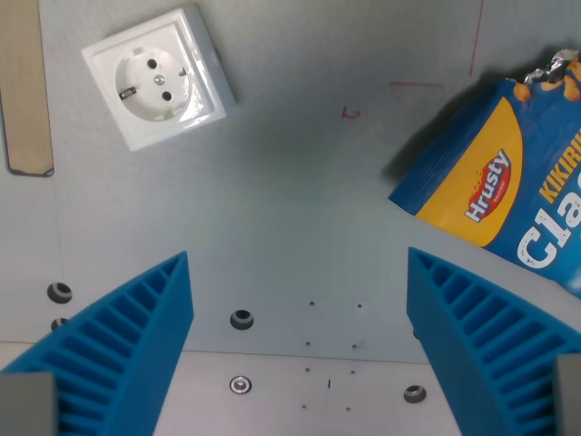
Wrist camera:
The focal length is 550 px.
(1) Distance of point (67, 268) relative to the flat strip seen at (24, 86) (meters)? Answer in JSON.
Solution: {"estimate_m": 0.152}
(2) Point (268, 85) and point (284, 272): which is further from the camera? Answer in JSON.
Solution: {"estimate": "point (284, 272)"}
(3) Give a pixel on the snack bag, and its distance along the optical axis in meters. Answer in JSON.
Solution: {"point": [513, 173], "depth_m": 0.373}
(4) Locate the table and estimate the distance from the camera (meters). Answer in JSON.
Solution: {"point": [299, 209], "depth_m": 0.433}
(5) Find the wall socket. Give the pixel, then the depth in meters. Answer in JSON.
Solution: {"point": [160, 77], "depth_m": 0.359}
